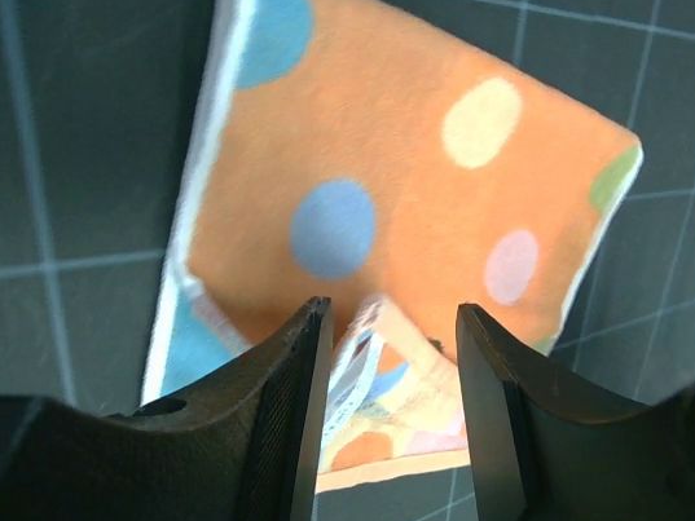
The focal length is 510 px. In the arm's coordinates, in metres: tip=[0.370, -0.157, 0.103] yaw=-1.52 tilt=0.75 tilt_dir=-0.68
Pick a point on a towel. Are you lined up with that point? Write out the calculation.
Towel: pixel (375, 166)
Where the gripper would land, going straight down: (291, 234)
Error right in the image ~ 0.041 m
Error up in the image ~ 0.025 m
Image right, in the arm's axes = (cos(yaw), sin(yaw)) = (cos(-1.52), sin(-1.52)) = (0.051, -0.999)
Image up, in the arm's axes = (-sin(yaw), cos(yaw)) = (0.999, 0.051)
Move = error right * image right + error up * image up = 0.041 * (0.051, -0.999) + 0.025 * (0.999, 0.051) = (0.027, -0.040) m
New position = tip + move = (0.370, -0.157) + (0.027, -0.040) = (0.397, -0.197) m
Distance to move = sqrt(0.027**2 + (-0.040)**2) = 0.048 m
Lined up (within 0.02 m)? 0.048 >= 0.02, so no
